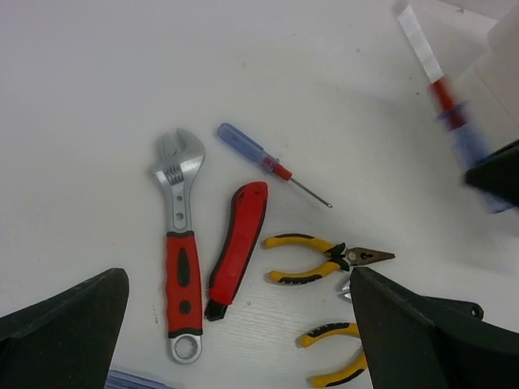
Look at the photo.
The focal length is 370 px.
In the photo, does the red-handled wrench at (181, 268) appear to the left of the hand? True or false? True
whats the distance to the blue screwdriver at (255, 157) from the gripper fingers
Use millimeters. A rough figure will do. Around 308 millimetres
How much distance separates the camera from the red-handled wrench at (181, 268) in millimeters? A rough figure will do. Around 376 millimetres
